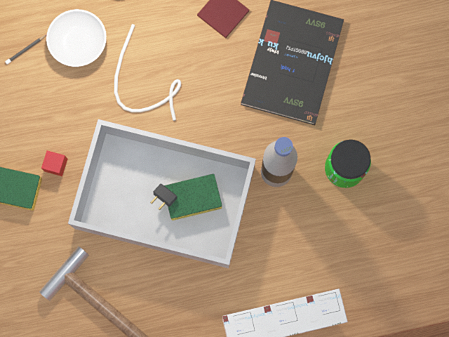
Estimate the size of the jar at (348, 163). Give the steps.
Real size ≈ 7.4 cm
Edges: (330, 152), (365, 175)
Apparent size = √((365 − 330)² + (175 − 152)²) = 42 px
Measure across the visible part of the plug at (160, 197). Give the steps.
Real size ≈ 4.2 cm
Edges: (153, 191), (170, 205)
Apparent size = √((170 − 153)² + (205 − 191)²) = 22 px
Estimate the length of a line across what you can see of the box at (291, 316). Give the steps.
Real size ≈ 18.8 cm
Edges: (226, 332), (343, 305)
Apparent size = √((343 − 226)² + (332 − 305)²) = 120 px
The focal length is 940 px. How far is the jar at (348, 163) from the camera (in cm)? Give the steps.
Depth = focal length × real size / apparent size = 940 × 7.4 / 42 = 165.6 cm
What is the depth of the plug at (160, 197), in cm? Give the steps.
Depth = focal length × real size / apparent size = 940 × 4.2 / 22 = 179.5 cm
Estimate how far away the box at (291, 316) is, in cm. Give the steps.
Depth = focal length × real size / apparent size = 940 × 18.8 / 120 = 147.3 cm
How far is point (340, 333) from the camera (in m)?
1.74
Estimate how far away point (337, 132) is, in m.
1.81
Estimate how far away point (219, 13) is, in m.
1.85
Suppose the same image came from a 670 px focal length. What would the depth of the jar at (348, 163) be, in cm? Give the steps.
Depth = focal length × real size / apparent size = 670 × 7.4 / 42 = 118.0 cm
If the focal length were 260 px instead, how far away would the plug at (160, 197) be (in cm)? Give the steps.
Depth = focal length × real size / apparent size = 260 × 4.2 / 22 = 49.6 cm
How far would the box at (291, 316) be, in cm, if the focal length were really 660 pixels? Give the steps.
Depth = focal length × real size / apparent size = 660 × 18.8 / 120 = 103.4 cm
